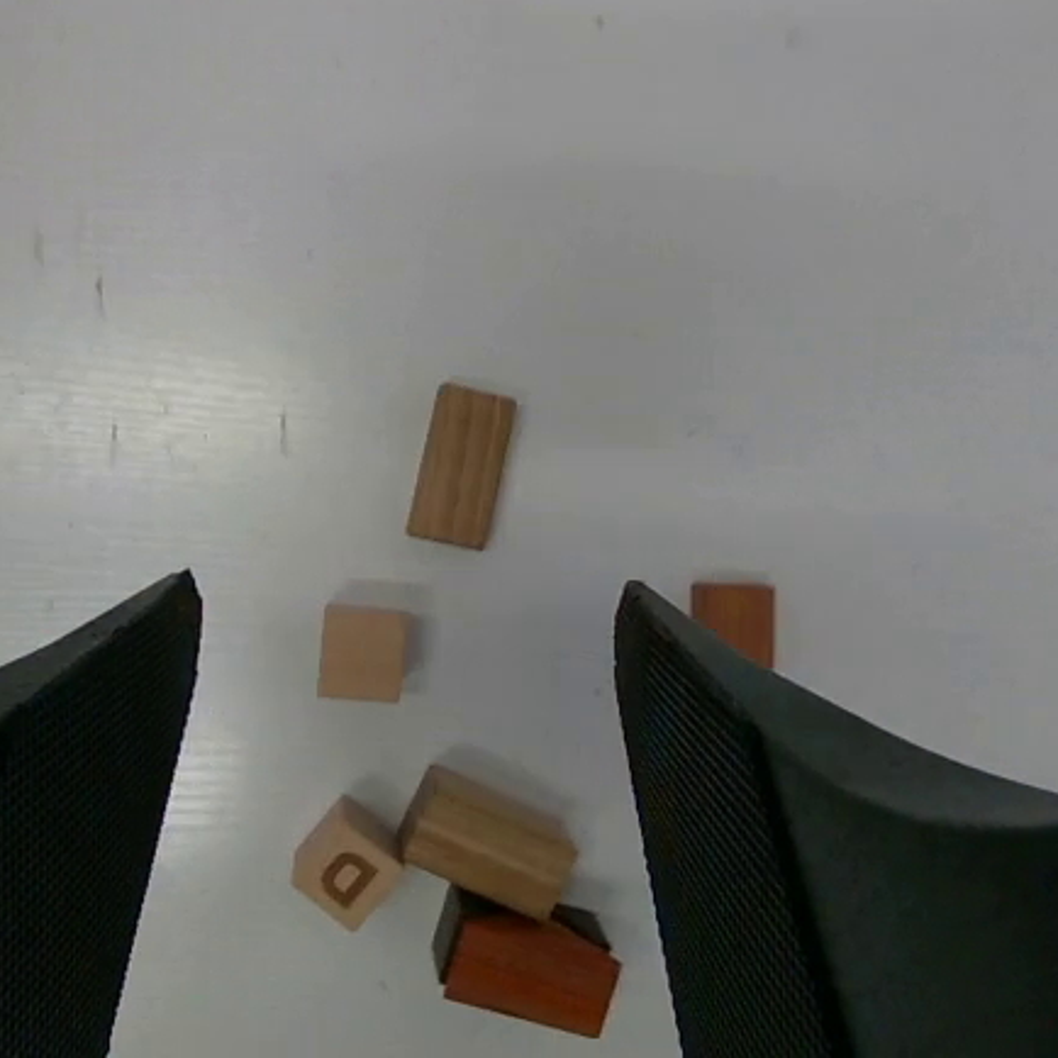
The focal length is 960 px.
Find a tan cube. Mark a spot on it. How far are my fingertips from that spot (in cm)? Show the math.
Where the fingertips would meet: at (402, 592), depth ≈ 14.9 cm
Tan cube: at (349, 869), depth ≈ 34.3 cm
Ahead = object depth − fingertip depth = 34.3 − 14.9 = 19.4 cm
Right of the fingertips ≈ -2.7 cm
Down from the fingertips ≈ 12.3 cm
Distance = √(ahead² + right² + down²) = √(19.4² + (-2.7)² + 12.3²) = 23.1 cm
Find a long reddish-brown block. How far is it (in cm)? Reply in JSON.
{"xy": [732, 608], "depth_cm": 37.5}
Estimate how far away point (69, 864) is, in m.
0.100
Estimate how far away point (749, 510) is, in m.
0.391
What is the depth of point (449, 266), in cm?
38.0
